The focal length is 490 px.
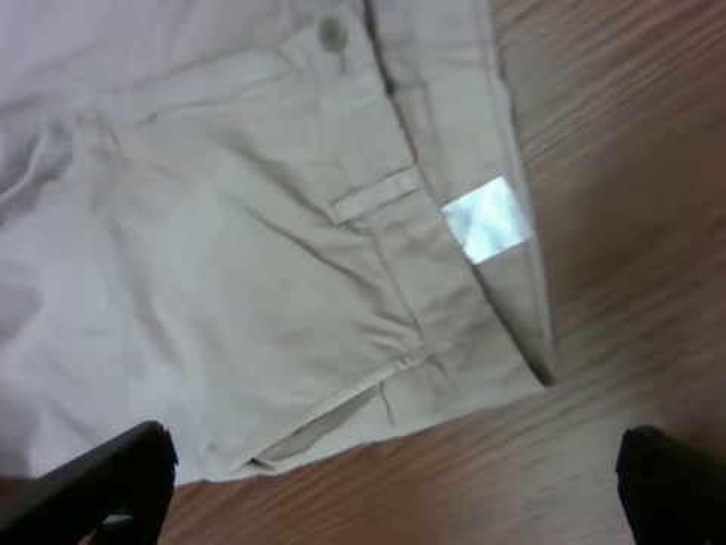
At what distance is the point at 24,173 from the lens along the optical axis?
371mm

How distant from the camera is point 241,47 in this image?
0.293 m

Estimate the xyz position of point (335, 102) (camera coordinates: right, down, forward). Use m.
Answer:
(-0.015, -0.097, 0.279)

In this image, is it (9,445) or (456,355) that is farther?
(9,445)

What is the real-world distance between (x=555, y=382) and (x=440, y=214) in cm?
11.3

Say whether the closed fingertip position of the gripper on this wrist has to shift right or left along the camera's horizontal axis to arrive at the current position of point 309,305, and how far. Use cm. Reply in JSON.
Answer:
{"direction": "left", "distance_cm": 3.9}

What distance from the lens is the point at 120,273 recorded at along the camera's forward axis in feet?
1.177

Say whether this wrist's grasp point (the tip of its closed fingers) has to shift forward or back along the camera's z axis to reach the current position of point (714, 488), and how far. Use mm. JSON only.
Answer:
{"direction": "back", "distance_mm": 30}

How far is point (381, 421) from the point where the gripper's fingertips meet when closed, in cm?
22.2

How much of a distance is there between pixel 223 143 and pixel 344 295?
4.76 inches

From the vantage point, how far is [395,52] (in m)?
0.262

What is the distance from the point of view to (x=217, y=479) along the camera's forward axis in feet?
1.179

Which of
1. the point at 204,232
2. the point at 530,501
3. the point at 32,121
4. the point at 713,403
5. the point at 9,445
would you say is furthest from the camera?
the point at 9,445

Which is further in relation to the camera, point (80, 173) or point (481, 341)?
point (80, 173)

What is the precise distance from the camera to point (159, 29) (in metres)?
0.309

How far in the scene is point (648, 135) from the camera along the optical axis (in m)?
0.227

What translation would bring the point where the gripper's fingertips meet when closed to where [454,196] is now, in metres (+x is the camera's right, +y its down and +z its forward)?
(0.044, -0.076, 0.171)

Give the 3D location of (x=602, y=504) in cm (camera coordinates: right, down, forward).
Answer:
(13.7, 13.2, 27.0)

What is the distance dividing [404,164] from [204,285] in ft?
0.520

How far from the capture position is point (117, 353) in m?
0.375

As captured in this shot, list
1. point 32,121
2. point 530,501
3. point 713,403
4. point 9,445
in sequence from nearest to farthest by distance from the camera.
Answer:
1. point 713,403
2. point 530,501
3. point 32,121
4. point 9,445

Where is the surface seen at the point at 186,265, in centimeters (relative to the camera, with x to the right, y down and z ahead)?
(-11.7, -0.5, 33.7)

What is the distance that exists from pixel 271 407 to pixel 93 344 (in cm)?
15.3

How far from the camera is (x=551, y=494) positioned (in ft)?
0.916

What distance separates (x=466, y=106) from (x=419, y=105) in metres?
0.025

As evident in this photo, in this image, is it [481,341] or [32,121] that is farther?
[32,121]

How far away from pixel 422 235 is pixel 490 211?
4.0cm
